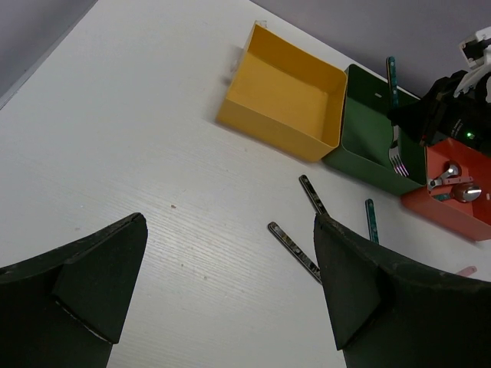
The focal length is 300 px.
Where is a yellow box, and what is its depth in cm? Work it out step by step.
Pixel: (285, 95)
Opposite edges: (236, 72), (341, 119)
Size in pixels = √((341 - 236)² + (119 - 72)²) = 115 px
Real size ≈ 20.5 cm
Depth = focal length · real size / size in pixels = 300 · 20.5 / 115 = 53.5 cm
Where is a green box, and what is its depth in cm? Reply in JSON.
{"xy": [369, 95], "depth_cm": 59.8}
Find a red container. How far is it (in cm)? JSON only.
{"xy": [468, 218], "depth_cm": 54.0}
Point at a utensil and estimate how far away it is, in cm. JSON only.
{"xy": [468, 192], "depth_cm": 61.3}
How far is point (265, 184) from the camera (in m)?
0.48
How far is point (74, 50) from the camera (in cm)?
45.2
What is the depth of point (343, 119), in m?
0.52
